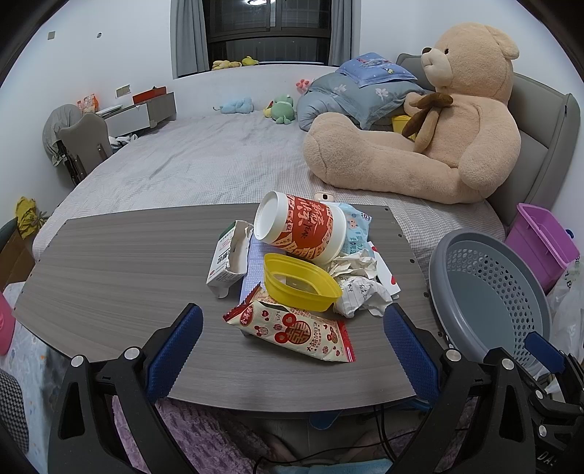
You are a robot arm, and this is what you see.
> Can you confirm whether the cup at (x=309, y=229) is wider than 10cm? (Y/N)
N
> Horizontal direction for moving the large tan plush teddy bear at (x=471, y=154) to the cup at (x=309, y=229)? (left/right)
left
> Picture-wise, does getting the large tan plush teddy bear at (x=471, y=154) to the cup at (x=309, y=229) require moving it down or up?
down
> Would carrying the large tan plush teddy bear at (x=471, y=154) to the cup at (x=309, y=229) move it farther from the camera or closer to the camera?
closer
